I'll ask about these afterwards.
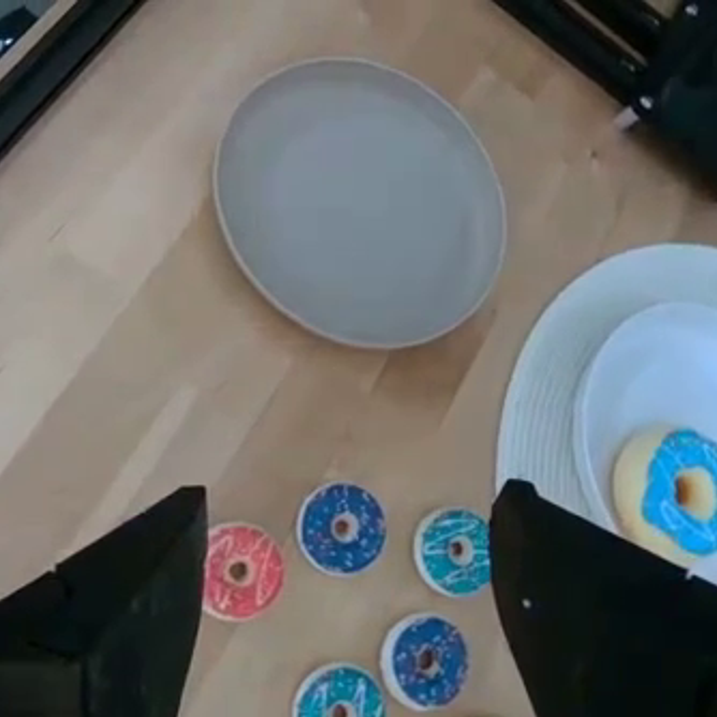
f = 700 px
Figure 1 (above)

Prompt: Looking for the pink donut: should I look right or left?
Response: Left.

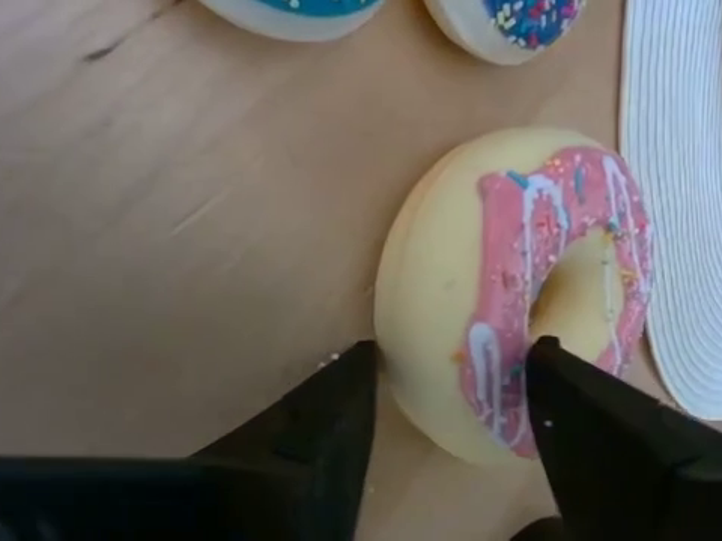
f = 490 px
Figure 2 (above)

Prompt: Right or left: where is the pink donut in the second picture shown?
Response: Right.

